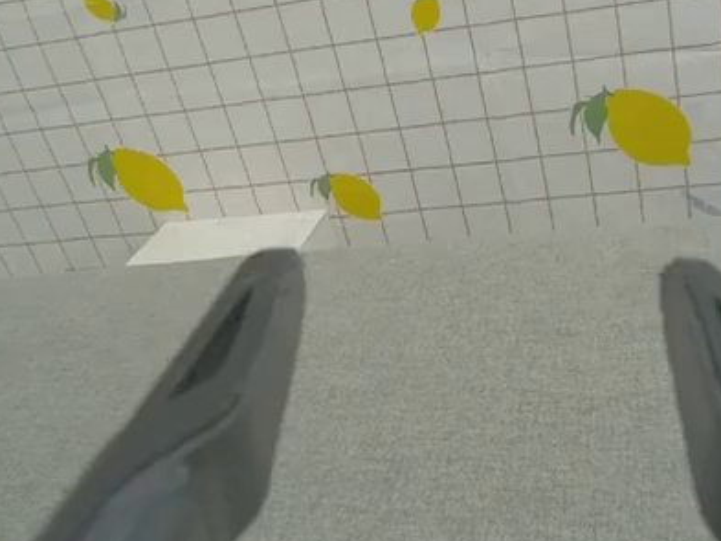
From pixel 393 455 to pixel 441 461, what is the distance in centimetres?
1.7

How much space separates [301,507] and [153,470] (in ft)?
0.746

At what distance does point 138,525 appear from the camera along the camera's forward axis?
7.7 centimetres

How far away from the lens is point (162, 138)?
1062 millimetres

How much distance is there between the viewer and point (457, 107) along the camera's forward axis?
0.929 metres

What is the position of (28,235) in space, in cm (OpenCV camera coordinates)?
(-42.4, -4.7, 121.1)

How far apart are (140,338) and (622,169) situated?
61.6cm

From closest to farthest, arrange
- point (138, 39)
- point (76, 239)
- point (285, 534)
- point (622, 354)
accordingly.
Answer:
point (285, 534) → point (622, 354) → point (138, 39) → point (76, 239)

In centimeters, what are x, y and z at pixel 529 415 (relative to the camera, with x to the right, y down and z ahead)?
(5.9, 4.9, 31.0)

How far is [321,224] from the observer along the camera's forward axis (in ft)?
3.403

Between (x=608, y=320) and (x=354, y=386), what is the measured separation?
102 mm

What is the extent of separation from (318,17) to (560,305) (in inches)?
24.89

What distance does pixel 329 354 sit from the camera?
0.379 metres

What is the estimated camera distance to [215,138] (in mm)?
1040

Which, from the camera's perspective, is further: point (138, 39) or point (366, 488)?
point (138, 39)

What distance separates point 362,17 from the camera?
908 millimetres

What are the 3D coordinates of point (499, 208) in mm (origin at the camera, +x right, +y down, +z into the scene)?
(155, -68, 976)

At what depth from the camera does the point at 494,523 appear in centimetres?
27.2

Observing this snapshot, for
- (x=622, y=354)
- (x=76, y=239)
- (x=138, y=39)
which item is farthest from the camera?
(x=76, y=239)

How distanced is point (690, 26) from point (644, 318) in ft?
1.855

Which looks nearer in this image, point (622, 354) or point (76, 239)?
point (622, 354)

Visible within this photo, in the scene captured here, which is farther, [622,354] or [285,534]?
[622,354]

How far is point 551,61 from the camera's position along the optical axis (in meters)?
0.871
